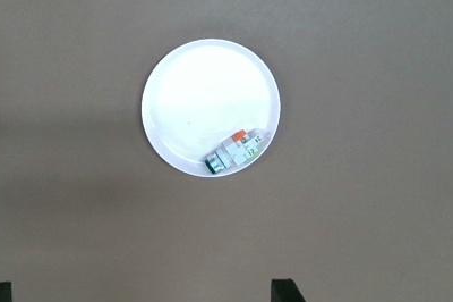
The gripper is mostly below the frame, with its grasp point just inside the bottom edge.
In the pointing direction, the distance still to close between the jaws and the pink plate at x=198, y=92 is 44 centimeters.
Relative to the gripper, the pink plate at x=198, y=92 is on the right.
